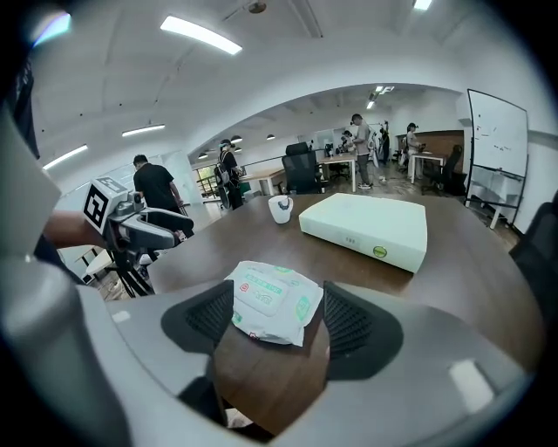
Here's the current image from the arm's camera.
- measured depth of pixel (385,154): 4.27 m.
- measured depth of the small round green sticker seen at (380,252): 0.24 m.
- measured depth of pixel (273,255): 0.37 m.
- measured depth of pixel (246,111): 2.82 m.
- measured depth of pixel (357,279): 0.23 m.
- measured depth of pixel (197,120): 3.58 m.
